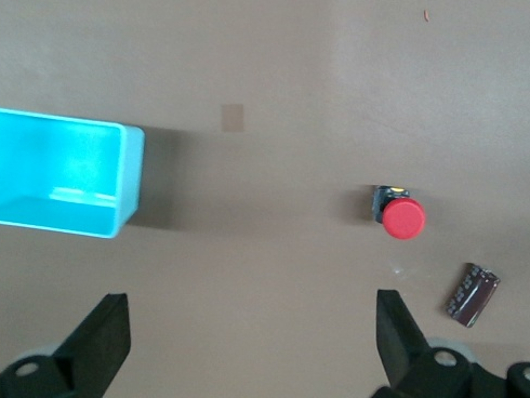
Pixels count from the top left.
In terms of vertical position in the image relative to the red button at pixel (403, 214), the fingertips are further down.
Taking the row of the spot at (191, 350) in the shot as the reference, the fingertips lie above it.
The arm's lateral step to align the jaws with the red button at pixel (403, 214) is 5 inches right.
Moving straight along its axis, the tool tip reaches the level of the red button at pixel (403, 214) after 8 inches.
